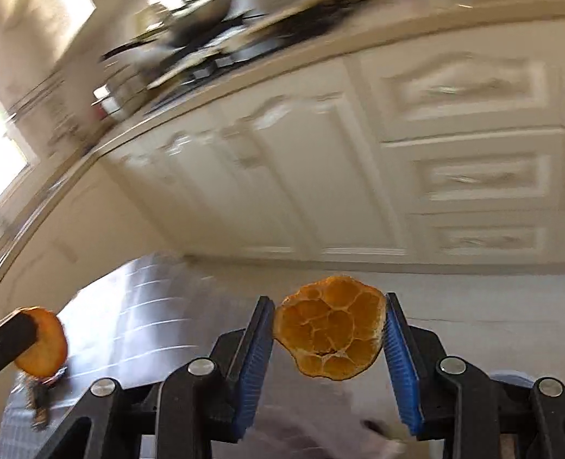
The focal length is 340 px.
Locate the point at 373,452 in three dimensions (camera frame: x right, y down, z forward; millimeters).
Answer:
(116, 314, 382)

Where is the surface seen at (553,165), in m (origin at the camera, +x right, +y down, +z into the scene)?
(0.551, -0.130, 0.515)

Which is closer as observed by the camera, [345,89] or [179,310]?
[179,310]

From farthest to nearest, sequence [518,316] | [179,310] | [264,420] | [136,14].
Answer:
[136,14], [518,316], [179,310], [264,420]

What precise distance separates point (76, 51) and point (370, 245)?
189.5 cm

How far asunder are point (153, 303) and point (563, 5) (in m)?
0.731

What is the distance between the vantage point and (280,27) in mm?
875

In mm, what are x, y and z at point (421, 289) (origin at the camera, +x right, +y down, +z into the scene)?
(438, 195, 992)

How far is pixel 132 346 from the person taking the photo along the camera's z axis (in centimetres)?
33.4

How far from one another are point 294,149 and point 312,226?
306 millimetres

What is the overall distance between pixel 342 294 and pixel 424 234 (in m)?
0.832

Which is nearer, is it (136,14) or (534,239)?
(534,239)

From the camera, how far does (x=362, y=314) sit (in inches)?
4.36

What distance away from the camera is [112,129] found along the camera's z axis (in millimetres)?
1528

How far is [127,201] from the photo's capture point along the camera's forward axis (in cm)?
144.5

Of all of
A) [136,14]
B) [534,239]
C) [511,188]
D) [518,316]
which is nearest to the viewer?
[511,188]

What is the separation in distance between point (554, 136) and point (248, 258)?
1.227 metres

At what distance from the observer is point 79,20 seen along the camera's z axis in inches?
43.59

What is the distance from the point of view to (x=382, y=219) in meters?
0.885

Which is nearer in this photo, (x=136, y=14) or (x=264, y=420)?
(x=264, y=420)

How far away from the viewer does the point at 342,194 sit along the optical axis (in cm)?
87.9

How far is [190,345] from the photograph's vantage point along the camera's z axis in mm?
305

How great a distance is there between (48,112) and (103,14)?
693mm
